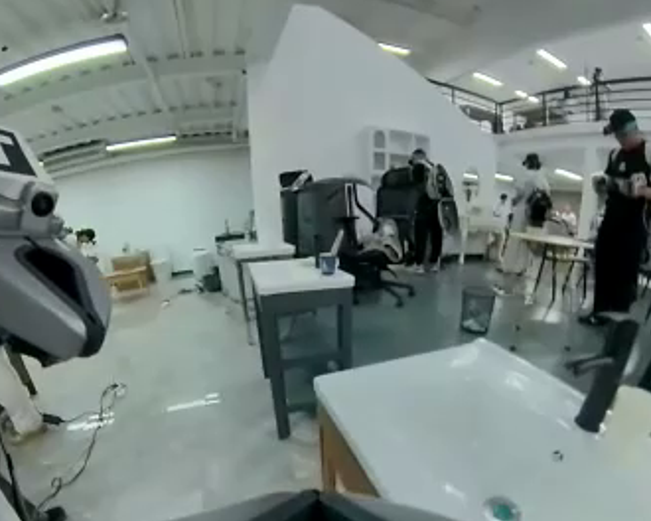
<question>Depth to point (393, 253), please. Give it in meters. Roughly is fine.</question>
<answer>2.4</answer>
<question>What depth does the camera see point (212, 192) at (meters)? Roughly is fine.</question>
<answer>5.6</answer>
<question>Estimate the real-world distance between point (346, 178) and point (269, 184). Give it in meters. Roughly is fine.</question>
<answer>0.9</answer>
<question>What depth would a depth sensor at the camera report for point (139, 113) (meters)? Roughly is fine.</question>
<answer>4.5</answer>
